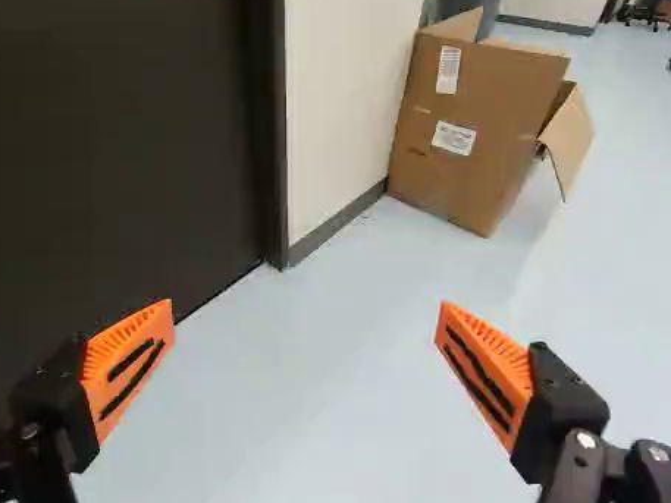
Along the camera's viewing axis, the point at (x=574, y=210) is 1598 millimetres out.
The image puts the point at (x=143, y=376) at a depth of 157 millimetres.
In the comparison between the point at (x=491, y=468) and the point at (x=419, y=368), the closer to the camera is the point at (x=491, y=468).
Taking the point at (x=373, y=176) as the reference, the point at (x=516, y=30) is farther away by 2534 millimetres.
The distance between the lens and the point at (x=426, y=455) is 851 millimetres.
